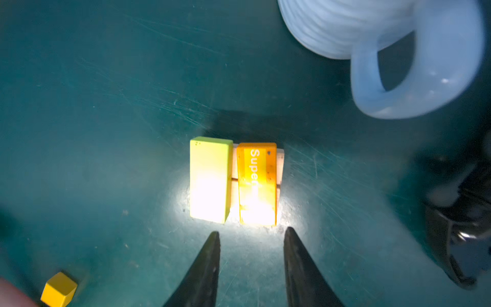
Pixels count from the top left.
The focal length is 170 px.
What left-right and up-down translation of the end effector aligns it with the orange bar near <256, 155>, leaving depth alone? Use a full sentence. Lining up the fingers on the orange bar near <256, 155> means moving them 0.3 inches to the right and 1.0 inches up.
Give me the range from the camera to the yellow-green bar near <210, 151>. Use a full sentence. Along the camera's viewing axis, the yellow-green bar near <210, 151> is 5.0 inches out.
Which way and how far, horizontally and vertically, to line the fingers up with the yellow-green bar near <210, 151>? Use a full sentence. Aiming the tool tip at the yellow-green bar near <210, 151> without moving forward requires 1.0 inches to the left and 0.9 inches up.
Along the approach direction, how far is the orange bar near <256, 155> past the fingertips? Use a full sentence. Projected onto the approach axis, the distance from the fingertips to the orange bar near <256, 155> comes to 1.7 inches.
